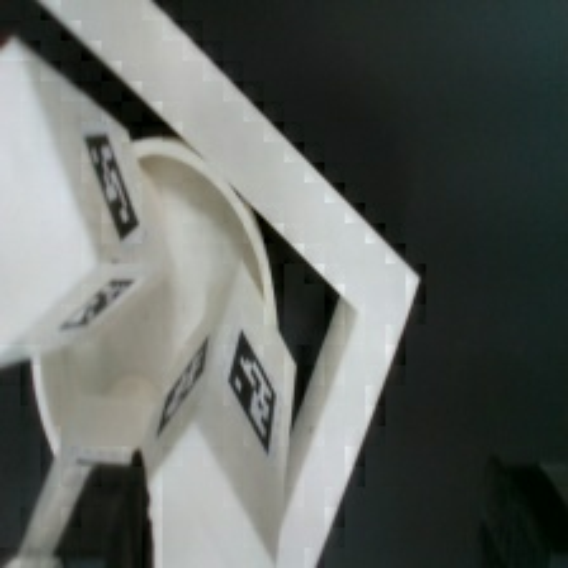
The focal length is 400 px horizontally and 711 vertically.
Between point <6, 320> and point <318, 153>, the one more in the foreground is point <6, 320>.
The image puts point <145, 389> at a depth of 7.5in.
Measured in 3D, the distance from point <447, 171> to point <6, 320> is 7.3in.
The estimated distance from point <318, 153> to point <145, 389> is 4.1in.
Of point <224, 196> and point <128, 252>, the one in front from the camera's view is point <128, 252>.
Point <447, 171> sits 7.9in from the camera.
